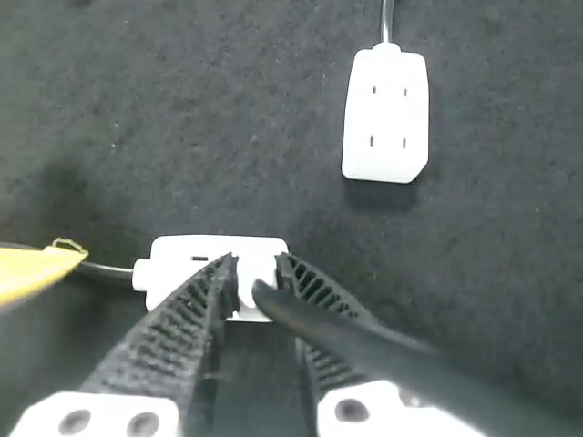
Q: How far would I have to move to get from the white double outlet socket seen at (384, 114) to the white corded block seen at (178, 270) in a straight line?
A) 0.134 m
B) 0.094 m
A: B) 0.094 m
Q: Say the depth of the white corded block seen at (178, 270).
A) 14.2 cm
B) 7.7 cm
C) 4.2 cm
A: A) 14.2 cm
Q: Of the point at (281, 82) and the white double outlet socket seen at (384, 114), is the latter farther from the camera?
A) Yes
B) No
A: B) No
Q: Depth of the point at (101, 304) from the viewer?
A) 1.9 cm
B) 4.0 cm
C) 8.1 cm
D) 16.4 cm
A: D) 16.4 cm
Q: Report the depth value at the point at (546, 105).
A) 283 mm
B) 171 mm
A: B) 171 mm
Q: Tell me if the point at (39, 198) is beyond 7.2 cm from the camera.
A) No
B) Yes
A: B) Yes
